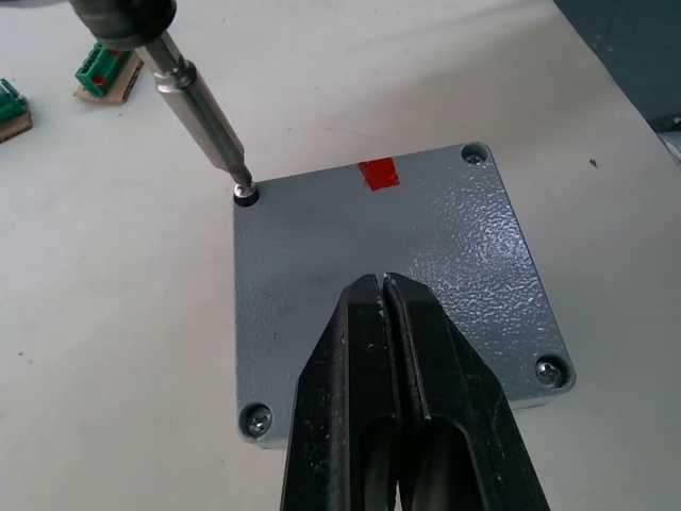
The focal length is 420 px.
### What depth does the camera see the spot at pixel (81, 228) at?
18.6 cm

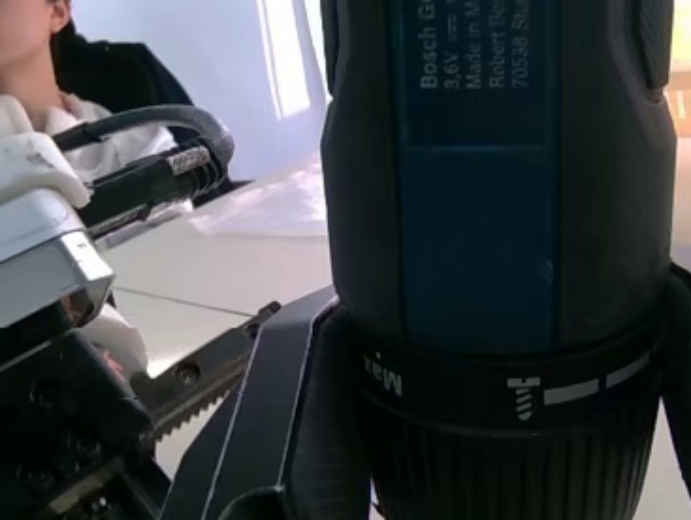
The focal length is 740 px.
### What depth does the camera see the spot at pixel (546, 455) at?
7.6 cm

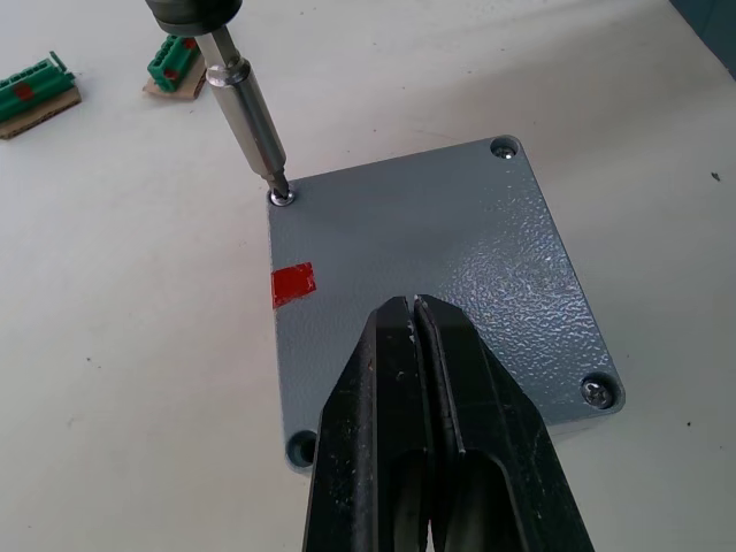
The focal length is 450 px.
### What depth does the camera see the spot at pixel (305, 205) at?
12.4 cm

